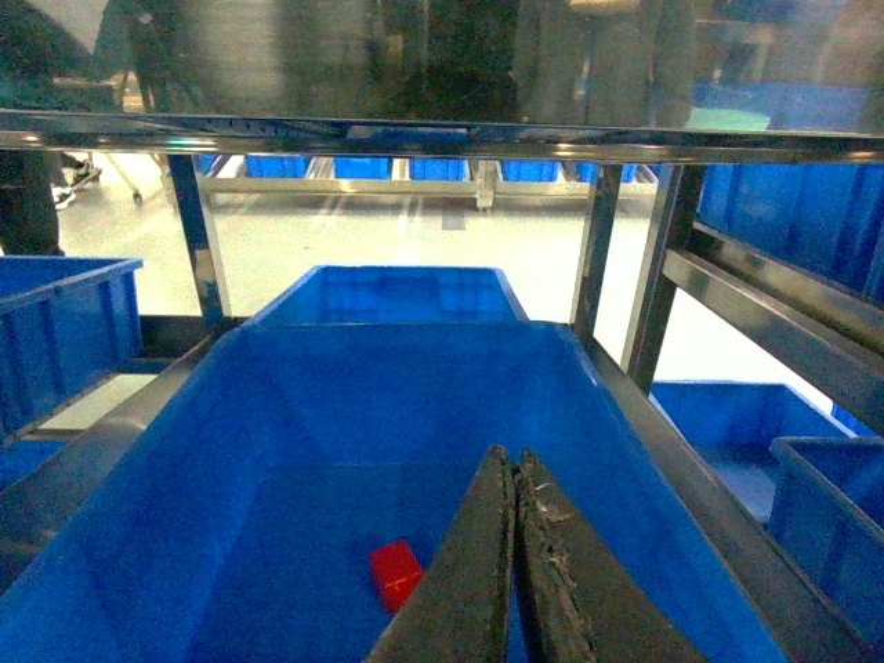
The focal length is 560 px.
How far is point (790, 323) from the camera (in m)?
0.593
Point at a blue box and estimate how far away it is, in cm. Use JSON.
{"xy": [826, 518], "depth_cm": 64.4}
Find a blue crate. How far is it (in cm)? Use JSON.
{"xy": [69, 310], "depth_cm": 80.9}
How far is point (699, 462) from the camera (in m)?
0.574
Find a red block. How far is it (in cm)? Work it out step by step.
Position in the image: (397, 572)
Edge pixels: (376, 585), (421, 566)
Span in the image = sqrt((421 - 376)^2 + (585 - 566)^2) = 49 px
Physical span: about 3.7 cm
Depth = focal length * physical span / span in the image = 560 * 3.7 / 49 = 42.3 cm
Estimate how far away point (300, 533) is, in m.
0.501
